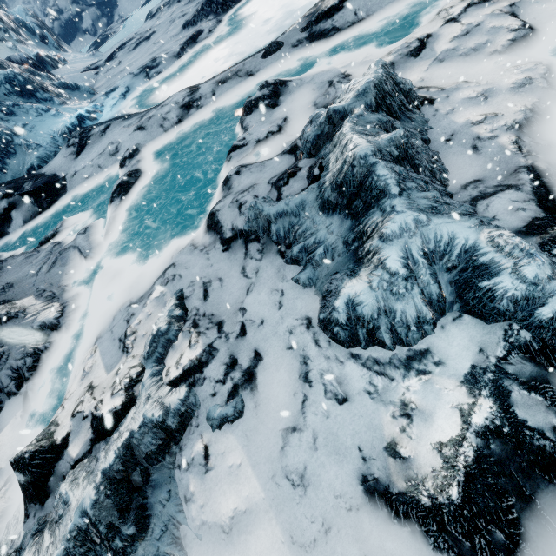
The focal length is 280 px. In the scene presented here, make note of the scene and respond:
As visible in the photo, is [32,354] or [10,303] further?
[10,303]

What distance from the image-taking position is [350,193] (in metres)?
3.65

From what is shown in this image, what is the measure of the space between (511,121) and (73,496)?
7.72m

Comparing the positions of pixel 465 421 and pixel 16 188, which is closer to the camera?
pixel 465 421

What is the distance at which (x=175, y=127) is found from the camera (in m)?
9.70

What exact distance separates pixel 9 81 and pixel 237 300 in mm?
21024

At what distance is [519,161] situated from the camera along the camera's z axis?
12.3 ft

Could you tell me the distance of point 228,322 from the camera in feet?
13.5

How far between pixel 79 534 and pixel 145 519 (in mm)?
692

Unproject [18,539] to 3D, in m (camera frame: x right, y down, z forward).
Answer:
(-3.48, 3.51, 3.73)

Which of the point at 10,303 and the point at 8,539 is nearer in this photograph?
the point at 8,539

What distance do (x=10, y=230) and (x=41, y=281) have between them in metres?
5.78

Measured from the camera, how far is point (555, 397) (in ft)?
7.93

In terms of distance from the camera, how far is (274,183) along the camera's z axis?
4922 millimetres

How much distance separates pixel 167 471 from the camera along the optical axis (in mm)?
3395

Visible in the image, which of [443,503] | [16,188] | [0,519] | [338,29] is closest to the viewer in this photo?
[443,503]

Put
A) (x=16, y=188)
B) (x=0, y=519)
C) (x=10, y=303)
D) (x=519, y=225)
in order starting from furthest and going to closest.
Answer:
(x=16, y=188) → (x=10, y=303) → (x=0, y=519) → (x=519, y=225)

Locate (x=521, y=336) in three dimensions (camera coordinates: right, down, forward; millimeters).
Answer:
(2226, 536, 2539)

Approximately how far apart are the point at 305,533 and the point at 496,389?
2204 mm

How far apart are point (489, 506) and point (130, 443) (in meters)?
3.74

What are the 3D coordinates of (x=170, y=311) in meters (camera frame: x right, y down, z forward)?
(-1.77, 0.55, 4.59)

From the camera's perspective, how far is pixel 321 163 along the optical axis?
431 centimetres

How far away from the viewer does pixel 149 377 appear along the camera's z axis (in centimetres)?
404
